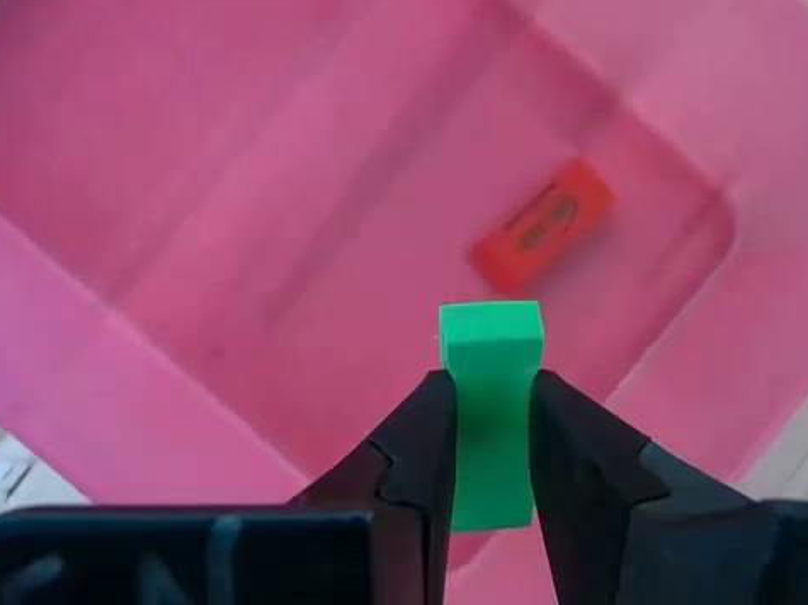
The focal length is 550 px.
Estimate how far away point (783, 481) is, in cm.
19.1
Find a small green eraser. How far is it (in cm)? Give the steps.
Location: (489, 332)
Edges: (489, 303), (503, 527)
Size in pixels = √((503 - 489)² + (527 - 303)²) = 224 px
Real size ≈ 4.0 cm
Distance from the camera = focal length · real size / size in pixels = 550 · 4.0 / 224 = 9.8 cm
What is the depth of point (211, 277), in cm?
18.0
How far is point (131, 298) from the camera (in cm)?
17.9
